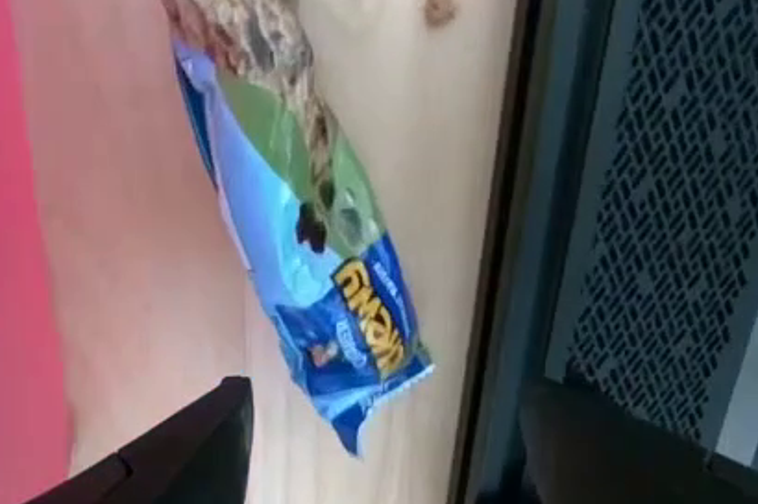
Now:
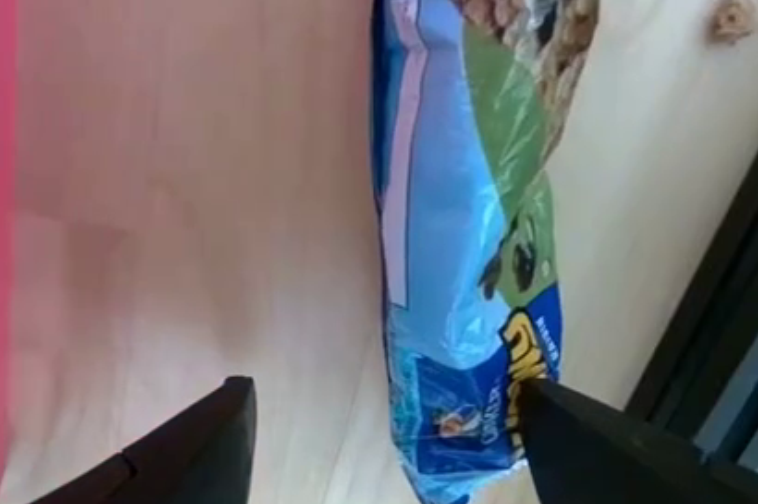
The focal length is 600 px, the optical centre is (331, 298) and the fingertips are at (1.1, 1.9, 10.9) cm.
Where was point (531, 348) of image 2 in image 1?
[362, 287]
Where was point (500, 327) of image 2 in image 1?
[331, 273]
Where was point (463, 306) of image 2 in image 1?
[287, 259]
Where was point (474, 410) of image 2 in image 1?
[329, 340]
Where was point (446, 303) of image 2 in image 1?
[274, 260]
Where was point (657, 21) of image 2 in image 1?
[385, 18]
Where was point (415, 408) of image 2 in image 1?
[293, 348]
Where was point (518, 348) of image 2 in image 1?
[349, 287]
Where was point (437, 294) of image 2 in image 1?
[266, 255]
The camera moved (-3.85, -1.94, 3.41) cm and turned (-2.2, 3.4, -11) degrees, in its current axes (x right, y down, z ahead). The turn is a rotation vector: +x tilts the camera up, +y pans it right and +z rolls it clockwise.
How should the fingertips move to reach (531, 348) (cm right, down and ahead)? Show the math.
Same point in image 1: (362, 287)
Lens distortion: small
Without the rotation = (362, 287) rotated by (2.2, -3.4, 11) degrees = (330, 267)
Parallax in x = 330 - 531 = -201 px
Pixels from centre = 330 - 331 = -1 px
Depth = (focal length * move right - pixels from centre * move ahead) / parallax = (600 * (-3.85) - (-1) * 3.41) / (-201) = (-2310 - (-3.41)) / (-201) = -2306.59 / (-201) = 11.5 cm
Right of the camera = (x - centre x) * depth / focal length = (531 - 331) * 11.5 / 600 = 3.8 cm
Down from the camera = (y - centre y) * depth / focal length = (348 - 298) * 11.5 / 600 = 1.0 cm
Offset = (right, down, depth) - fingertips = (3.8, 1.0, 11.5) - (1.1, 1.9, 10.9) = (2.7, -0.9, 0.6) cm
If I closed now, would that point be between the fingertips? maybe
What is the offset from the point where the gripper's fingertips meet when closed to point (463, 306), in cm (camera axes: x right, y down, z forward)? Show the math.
Same point in image 1: (287, 259)
Lens distortion: small
Without the rotation = (287, 259) rotated by (2.2, -3.4, 11) degrees = (262, 224)
Parallax in x = 262 - 463 = -201 px
Pixels from centre = 262 - 331 = -69 px
Depth = (focal length * move right - pixels from centre * move ahead) / parallax = (600 * (-3.85) - (-69) * 3.41) / (-201) = (-2310 - (-235.29)) / (-201) = -2074.71 / (-201) = 10.3 cm
Right of the camera = (x - centre x) * depth / focal length = (463 - 331) * 10.3 / 600 = 2.3 cm
Down from the camera = (y - centre y) * depth / focal length = (306 - 298) * 10.3 / 600 = 0.1 cm
Offset = (right, down, depth) - fingertips = (2.3, 0.1, 10.3) - (1.1, 1.9, 10.9) = (1.2, -1.8, -0.6) cm
If I closed now, would that point be between the fingertips? no
